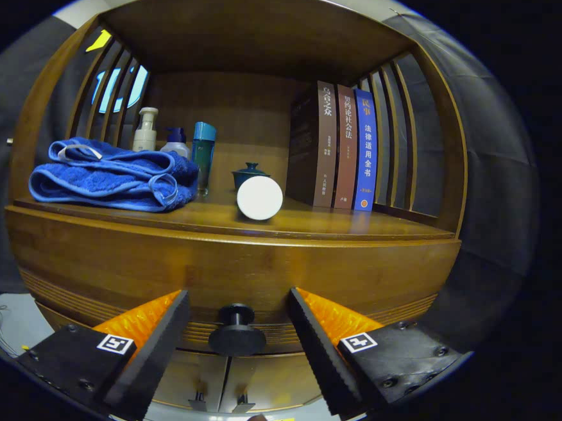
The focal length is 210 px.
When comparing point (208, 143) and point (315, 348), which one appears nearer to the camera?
point (315, 348)

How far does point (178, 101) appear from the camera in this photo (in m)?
0.396

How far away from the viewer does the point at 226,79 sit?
41.4cm

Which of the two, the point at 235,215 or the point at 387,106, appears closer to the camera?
the point at 235,215

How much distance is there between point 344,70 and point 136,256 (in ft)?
1.823

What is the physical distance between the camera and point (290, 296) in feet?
0.454

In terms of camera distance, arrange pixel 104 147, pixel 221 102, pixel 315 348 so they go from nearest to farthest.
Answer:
pixel 315 348, pixel 104 147, pixel 221 102

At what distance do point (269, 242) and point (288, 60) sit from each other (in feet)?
1.545

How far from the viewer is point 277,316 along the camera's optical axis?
0.141 metres

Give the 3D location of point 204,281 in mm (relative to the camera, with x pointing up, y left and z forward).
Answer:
(-55, 49, 126)

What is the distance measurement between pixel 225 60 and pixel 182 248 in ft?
1.619

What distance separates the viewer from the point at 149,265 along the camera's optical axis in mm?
116

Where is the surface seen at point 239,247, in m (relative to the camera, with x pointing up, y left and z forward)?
(-0.027, 0.025, 0.127)

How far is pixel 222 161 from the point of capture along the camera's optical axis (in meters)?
0.451

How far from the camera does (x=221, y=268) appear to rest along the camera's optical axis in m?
0.126

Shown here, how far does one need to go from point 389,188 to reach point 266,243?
0.306 m

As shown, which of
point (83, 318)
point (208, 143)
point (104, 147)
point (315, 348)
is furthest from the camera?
point (208, 143)

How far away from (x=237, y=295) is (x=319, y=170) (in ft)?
0.889

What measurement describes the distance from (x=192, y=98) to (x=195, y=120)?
0.241 ft

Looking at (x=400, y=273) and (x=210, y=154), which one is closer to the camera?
(x=400, y=273)

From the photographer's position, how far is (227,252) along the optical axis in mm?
126

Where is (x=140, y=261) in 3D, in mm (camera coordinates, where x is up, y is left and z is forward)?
(-40, 92, 114)
